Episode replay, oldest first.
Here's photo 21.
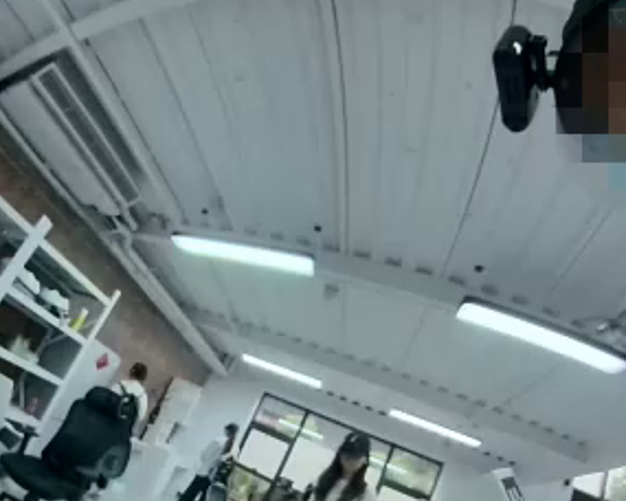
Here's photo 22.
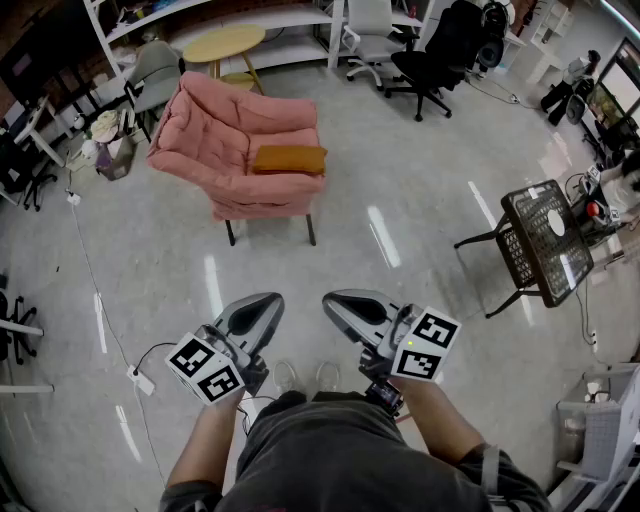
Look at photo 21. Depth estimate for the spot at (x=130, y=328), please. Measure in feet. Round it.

12

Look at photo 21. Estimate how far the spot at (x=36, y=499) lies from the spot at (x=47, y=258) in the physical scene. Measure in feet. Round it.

6

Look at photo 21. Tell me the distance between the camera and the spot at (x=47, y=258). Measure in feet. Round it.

7

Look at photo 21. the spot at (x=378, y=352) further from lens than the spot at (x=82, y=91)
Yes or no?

Yes

